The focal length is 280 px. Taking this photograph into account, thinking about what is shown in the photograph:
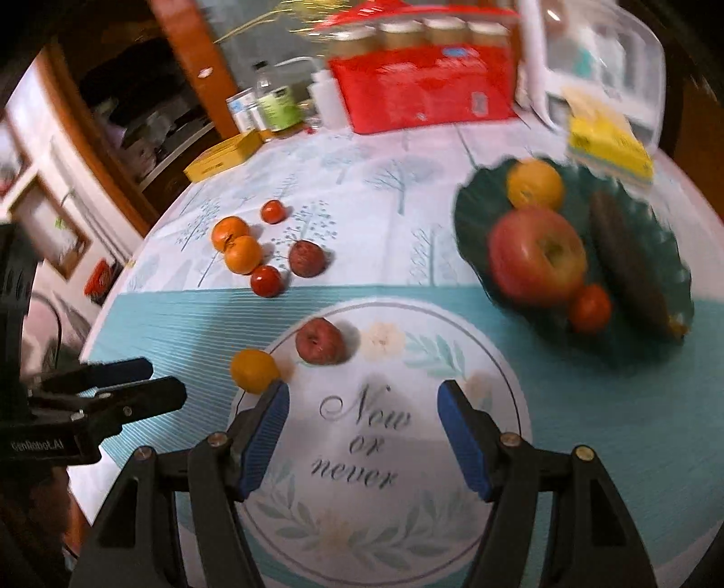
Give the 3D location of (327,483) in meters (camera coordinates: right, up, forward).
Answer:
(-0.021, -0.105, 0.144)

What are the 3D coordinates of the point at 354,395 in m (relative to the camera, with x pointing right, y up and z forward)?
(-0.005, -0.054, 0.173)

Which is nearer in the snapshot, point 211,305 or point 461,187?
point 461,187

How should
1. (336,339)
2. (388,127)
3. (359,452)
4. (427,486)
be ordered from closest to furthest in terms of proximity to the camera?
(427,486) → (359,452) → (336,339) → (388,127)

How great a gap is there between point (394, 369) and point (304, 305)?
9.5cm

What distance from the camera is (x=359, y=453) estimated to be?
5.96 inches

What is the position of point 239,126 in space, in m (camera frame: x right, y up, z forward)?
(-0.315, 0.472, 0.538)

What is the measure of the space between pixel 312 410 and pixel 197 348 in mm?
144

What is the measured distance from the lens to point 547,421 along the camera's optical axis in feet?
0.427

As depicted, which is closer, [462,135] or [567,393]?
[567,393]

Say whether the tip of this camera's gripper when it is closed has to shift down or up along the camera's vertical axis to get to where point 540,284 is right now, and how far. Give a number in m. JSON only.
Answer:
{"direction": "up", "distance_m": 0.051}

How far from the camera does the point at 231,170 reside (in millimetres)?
497

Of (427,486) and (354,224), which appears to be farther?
(354,224)

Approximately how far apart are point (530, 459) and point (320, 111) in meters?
0.603

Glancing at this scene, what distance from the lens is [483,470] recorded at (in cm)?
6.5

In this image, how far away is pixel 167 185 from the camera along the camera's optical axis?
42.55 inches

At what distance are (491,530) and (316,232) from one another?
10.99 inches

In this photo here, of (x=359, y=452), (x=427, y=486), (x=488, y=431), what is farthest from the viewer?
(x=359, y=452)

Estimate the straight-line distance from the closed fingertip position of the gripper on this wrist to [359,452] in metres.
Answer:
0.054

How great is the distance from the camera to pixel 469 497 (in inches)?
4.76

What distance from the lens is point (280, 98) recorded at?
0.435 m

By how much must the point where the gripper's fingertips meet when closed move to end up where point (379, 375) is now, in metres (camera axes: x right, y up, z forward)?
(0.010, -0.005, 0.048)

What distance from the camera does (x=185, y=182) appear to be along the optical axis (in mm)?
1200

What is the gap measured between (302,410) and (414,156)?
0.328 metres

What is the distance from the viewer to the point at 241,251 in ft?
0.810

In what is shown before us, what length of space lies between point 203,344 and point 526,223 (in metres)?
0.278

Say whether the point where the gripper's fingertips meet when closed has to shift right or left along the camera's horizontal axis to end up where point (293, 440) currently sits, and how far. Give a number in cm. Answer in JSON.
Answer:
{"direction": "left", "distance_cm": 4.7}
